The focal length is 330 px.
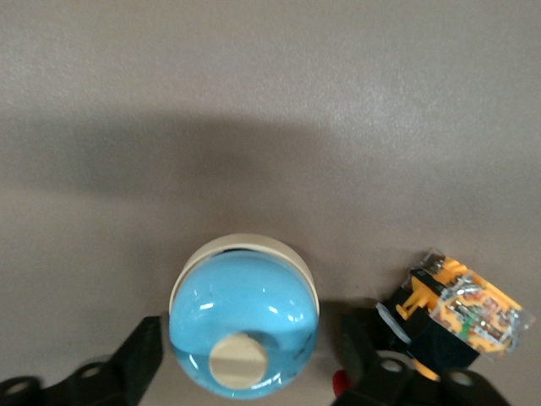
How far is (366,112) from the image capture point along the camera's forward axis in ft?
0.426

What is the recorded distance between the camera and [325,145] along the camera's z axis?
13.3cm

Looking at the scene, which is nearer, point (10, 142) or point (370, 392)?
point (370, 392)

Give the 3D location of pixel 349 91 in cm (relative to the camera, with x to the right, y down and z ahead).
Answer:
(3.0, -4.4, 12.8)

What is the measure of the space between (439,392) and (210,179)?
0.109 metres

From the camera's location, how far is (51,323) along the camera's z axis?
151 millimetres

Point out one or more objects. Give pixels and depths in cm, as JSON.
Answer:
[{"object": "blue bell", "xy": [243, 325], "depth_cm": 10.4}]

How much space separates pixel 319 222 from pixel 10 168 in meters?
0.132

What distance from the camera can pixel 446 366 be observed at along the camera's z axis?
121mm

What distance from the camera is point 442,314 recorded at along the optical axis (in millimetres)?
118

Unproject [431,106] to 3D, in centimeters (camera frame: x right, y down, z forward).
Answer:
(6.3, -3.9, 12.9)

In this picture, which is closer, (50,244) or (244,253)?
(244,253)

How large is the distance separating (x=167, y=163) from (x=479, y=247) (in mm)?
138

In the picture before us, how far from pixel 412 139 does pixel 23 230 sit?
0.170 m

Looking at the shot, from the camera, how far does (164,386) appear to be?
158 mm

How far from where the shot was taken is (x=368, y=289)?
146mm

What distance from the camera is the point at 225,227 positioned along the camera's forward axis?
0.461ft

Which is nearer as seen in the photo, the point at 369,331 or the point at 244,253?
the point at 244,253
